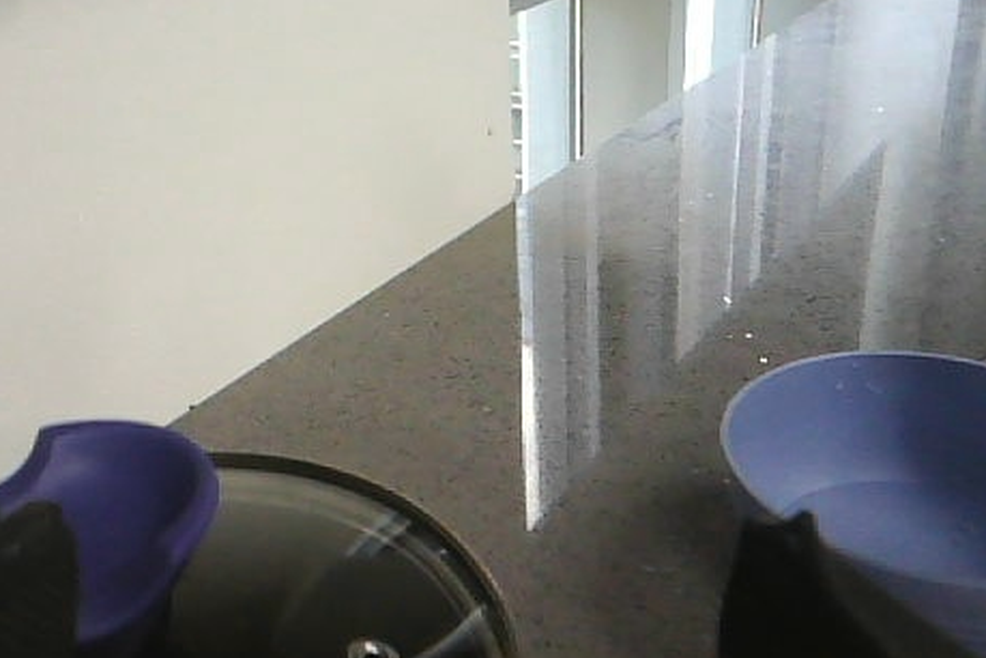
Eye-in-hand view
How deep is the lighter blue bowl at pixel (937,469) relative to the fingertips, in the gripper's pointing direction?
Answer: 283 mm.
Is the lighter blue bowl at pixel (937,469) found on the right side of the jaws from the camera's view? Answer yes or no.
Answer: Yes.
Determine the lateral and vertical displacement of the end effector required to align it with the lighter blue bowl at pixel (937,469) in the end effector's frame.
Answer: Right 221 mm, then down 154 mm.
